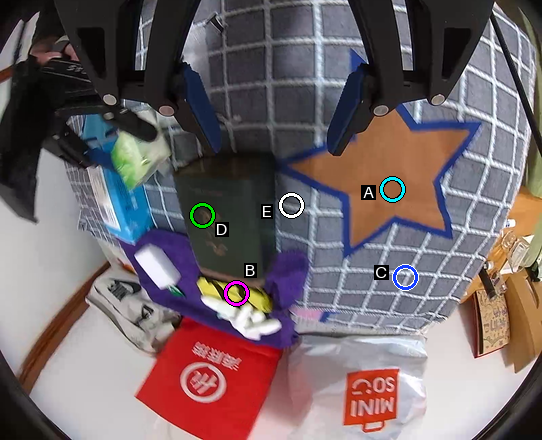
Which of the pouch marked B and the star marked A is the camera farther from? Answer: the pouch
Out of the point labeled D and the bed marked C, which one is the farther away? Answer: the bed marked C
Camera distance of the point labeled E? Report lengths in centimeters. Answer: around 20.6 cm
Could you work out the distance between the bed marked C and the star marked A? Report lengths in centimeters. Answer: around 12.3 cm
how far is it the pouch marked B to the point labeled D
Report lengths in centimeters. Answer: around 14.2 cm
